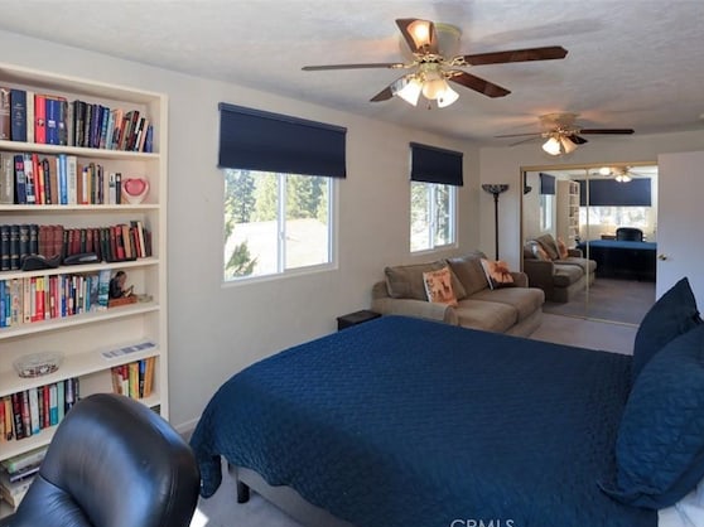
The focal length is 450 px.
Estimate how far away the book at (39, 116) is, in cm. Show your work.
Endpoints: (40, 94), (40, 143)
Actual size: about 23.9 cm
Size in the image = 143 - 94 = 49 px
Distance = focal length * actual size / size in the image = 450 * 23.9 / 49 = 219.5 cm
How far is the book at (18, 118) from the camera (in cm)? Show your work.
Endpoints: (18, 89), (18, 141)
Actual size: about 24.2 cm
Size in the image = 141 - 89 = 52 px
Distance = focal length * actual size / size in the image = 450 * 24.2 / 52 = 209.4 cm
